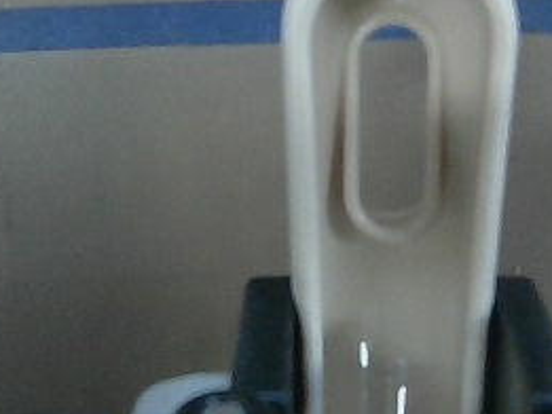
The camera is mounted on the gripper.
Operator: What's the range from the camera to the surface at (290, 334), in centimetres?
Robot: 13.6 cm
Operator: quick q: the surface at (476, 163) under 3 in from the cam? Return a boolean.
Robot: false
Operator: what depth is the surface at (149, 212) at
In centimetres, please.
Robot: 22.1 cm
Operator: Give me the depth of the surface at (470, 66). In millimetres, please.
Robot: 137 mm
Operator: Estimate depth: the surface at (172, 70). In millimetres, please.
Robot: 216 mm
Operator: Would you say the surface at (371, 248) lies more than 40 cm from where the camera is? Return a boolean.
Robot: false
